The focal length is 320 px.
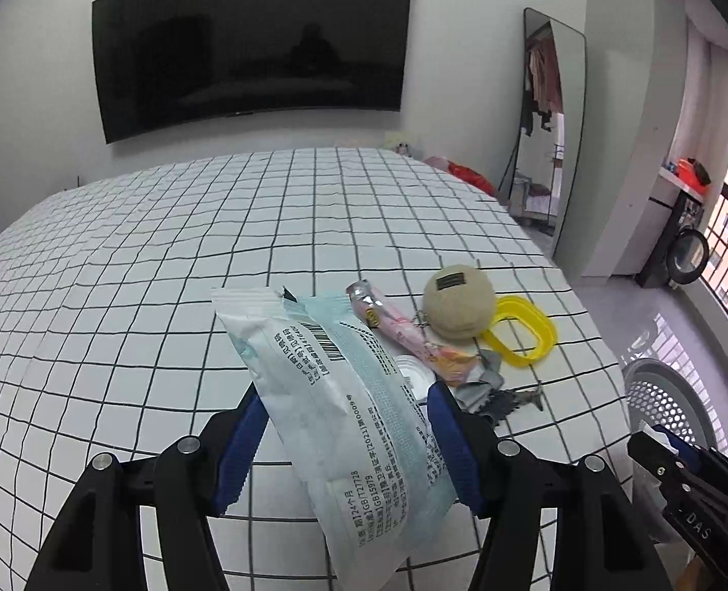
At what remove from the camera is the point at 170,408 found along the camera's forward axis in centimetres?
19.5

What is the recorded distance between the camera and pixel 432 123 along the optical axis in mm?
1310

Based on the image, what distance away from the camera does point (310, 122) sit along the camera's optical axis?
49.04 inches

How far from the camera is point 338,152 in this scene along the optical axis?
63.3 centimetres

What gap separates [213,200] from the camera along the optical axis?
0.441 metres

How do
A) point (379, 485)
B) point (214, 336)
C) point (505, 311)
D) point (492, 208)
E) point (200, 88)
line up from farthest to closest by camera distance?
point (200, 88)
point (492, 208)
point (505, 311)
point (214, 336)
point (379, 485)

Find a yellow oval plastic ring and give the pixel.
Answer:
[523,331]

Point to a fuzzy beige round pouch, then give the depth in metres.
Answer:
(459,303), 0.242 metres

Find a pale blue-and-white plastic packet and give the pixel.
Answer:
(349, 413)

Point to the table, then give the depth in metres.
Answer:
(145, 291), 0.283 metres

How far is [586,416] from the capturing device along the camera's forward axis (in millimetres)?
210

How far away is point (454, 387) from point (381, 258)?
0.568 feet

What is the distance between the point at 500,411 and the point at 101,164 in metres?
1.893

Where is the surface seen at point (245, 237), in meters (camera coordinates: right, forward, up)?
(-0.145, 0.364, 0.073)

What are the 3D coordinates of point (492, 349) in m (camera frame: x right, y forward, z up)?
(0.115, 0.260, -0.048)

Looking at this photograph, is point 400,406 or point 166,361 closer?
point 400,406

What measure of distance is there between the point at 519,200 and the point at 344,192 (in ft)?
5.099

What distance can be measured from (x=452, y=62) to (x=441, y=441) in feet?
5.055

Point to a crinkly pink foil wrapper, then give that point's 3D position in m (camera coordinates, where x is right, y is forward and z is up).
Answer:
[400, 329], at (0.027, 0.232, -0.025)

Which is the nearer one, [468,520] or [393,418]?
[393,418]

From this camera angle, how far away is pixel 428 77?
114.7 centimetres

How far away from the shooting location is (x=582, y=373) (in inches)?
9.65
